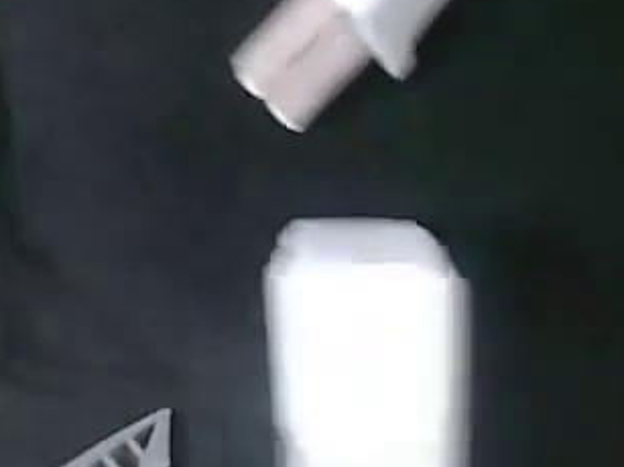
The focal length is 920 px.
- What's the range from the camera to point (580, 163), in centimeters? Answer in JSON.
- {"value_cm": 14.4}
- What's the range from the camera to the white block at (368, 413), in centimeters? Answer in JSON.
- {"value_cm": 14.2}
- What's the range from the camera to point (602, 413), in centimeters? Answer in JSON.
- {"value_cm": 14.7}
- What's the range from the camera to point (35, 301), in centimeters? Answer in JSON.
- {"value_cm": 15.1}
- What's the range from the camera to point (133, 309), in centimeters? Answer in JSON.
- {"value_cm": 15.0}
